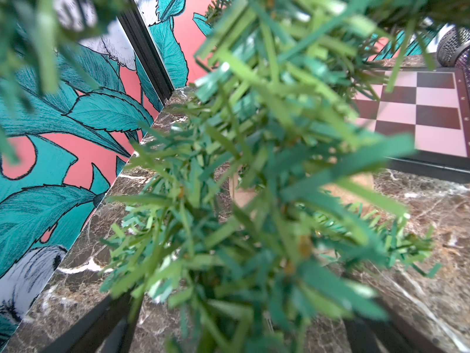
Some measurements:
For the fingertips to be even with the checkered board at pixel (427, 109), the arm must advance 13.9 centimeters.
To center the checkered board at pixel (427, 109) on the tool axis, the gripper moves 18.7 centimeters to the right and 5.1 centimeters up.
